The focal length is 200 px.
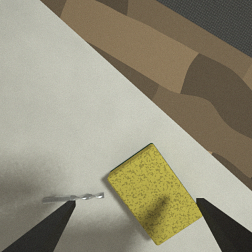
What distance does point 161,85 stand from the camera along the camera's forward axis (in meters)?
0.229

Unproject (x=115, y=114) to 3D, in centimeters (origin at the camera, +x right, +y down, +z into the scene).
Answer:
(-1.2, -1.3, 23.3)

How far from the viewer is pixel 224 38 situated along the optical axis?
1.047 meters

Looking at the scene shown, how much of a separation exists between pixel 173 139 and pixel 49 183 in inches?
6.10

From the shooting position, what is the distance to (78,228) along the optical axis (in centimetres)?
24.9

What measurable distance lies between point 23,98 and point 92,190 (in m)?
0.131

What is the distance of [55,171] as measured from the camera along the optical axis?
244 millimetres

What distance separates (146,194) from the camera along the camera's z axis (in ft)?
0.701

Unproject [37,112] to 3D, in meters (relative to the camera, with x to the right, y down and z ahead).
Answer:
(-0.101, -0.016, 0.238)

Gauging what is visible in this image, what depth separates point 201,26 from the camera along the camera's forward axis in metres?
1.048

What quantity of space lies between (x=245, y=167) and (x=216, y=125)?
0.061 m

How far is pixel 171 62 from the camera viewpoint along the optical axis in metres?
0.226

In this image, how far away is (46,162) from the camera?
244 mm

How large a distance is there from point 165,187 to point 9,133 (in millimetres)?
187

